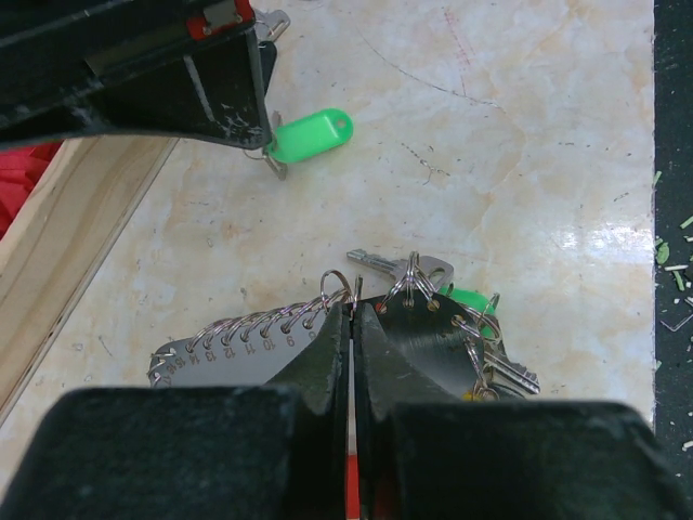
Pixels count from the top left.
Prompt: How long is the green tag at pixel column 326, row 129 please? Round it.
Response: around 2 in

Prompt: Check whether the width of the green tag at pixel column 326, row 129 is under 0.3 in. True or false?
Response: false

